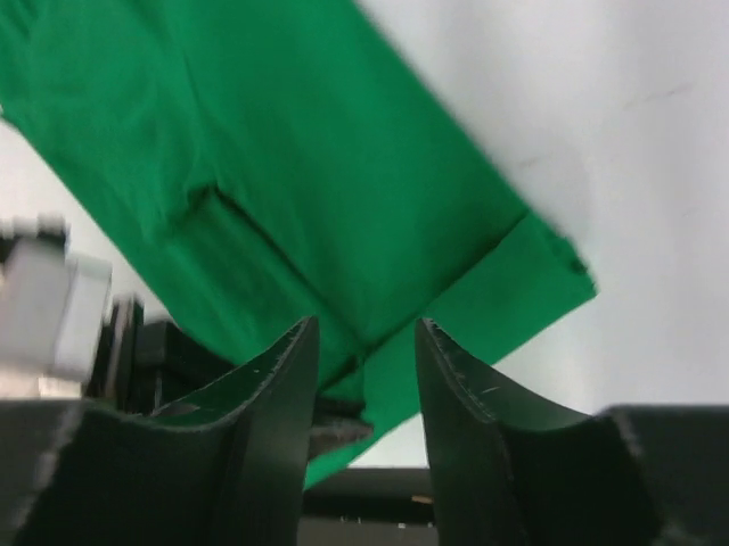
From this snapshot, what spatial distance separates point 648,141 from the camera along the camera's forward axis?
185 mm

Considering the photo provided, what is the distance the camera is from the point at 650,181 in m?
0.19

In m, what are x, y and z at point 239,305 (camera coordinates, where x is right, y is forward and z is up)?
(-0.085, 0.291, -0.019)

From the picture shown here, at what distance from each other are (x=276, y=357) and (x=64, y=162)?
0.30 metres

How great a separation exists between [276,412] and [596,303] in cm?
18.0

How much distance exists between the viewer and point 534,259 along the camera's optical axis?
19.8 centimetres

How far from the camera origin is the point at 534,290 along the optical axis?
0.649ft

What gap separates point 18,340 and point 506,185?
19.2cm

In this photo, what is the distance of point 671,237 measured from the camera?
0.19m

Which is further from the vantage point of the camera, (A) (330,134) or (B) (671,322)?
(A) (330,134)

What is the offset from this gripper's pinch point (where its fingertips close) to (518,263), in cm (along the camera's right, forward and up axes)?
(6.9, 5.3, 2.3)

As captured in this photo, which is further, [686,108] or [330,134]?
[330,134]

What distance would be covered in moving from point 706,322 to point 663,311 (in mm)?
17

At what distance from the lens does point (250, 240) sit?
0.894 feet

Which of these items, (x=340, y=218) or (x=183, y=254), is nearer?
(x=340, y=218)

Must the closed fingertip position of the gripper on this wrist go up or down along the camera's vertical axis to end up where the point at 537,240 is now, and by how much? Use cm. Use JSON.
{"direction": "up", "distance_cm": 3.3}

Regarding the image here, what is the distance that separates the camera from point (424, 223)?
23.0cm

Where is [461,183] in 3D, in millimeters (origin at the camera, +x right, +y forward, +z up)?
(45, 218, 45)

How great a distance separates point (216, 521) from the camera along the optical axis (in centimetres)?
6.0

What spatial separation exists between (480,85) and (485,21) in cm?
2.7

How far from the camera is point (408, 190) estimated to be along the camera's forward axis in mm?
228

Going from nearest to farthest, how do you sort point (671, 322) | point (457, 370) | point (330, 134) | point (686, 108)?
point (457, 370) < point (686, 108) < point (671, 322) < point (330, 134)

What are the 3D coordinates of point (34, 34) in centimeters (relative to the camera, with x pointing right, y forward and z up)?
(-22.2, 29.2, 16.0)

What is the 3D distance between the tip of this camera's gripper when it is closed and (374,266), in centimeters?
10.0

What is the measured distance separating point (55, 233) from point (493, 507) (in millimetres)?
137

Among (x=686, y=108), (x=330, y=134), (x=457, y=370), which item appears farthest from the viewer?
(x=330, y=134)

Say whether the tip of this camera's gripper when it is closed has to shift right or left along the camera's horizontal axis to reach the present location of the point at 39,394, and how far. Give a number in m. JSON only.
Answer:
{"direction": "left", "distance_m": 0.083}
